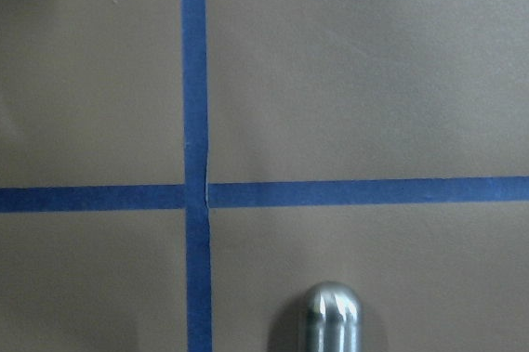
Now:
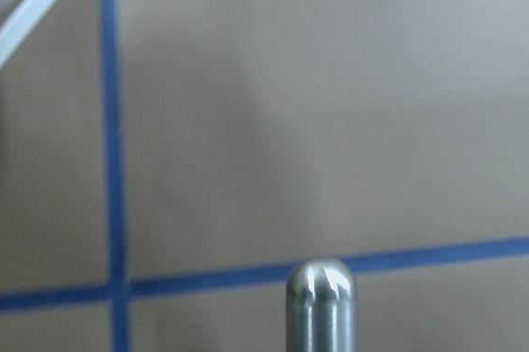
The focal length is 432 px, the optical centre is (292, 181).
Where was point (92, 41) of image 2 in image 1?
out of view
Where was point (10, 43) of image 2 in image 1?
out of view
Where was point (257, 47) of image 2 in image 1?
out of view
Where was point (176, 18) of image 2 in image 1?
out of view
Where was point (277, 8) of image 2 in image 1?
out of view
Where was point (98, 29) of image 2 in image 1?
out of view
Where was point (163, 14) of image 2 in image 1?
out of view
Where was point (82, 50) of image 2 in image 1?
out of view
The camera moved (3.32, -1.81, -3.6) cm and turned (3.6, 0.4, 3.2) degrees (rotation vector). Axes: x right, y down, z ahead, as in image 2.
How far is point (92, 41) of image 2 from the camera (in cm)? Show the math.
Match in image 1: out of view, so can't triangulate
Estimated depth ≈ 21.5 cm
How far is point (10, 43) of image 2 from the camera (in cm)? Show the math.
Match in image 1: out of view, so can't triangulate
Estimated depth ≈ 21.4 cm
